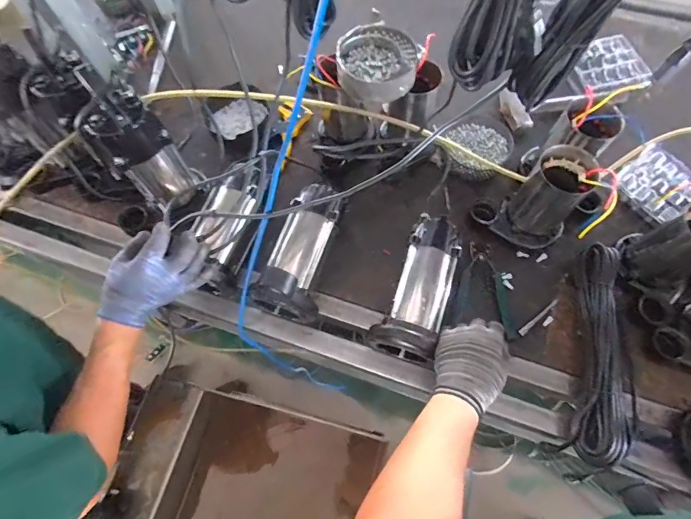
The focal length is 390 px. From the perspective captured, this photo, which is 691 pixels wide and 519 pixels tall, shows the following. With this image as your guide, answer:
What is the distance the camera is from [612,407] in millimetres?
588

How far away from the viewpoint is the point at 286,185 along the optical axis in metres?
0.790

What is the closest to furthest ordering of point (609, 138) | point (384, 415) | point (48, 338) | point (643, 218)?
point (48, 338) → point (609, 138) → point (643, 218) → point (384, 415)

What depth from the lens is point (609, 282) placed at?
0.648 metres

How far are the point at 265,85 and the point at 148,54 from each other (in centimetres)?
28.9

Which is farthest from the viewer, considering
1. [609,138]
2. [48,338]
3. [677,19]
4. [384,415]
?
[384,415]

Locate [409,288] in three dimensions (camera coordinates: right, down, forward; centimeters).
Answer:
(10.4, 4.6, 62.1)

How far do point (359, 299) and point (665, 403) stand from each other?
530 mm

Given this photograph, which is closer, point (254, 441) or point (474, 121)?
point (474, 121)

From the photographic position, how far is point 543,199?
2.231 ft

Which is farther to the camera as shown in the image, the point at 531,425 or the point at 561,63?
the point at 531,425

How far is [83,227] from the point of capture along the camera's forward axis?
0.780 metres

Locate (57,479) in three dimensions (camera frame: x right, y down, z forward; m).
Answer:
(-0.294, 0.224, 0.393)

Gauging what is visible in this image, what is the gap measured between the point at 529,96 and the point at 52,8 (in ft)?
2.822

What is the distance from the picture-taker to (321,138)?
80.6 cm

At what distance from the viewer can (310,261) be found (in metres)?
0.671

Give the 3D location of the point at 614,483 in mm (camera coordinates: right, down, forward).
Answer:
(826, 686, 1183)

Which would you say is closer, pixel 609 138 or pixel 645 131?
pixel 609 138

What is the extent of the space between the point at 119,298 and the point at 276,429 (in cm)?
63.5

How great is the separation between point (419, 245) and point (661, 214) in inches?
19.26

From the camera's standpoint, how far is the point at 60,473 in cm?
39.3

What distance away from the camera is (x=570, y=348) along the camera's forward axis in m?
0.657

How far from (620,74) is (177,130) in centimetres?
103.2
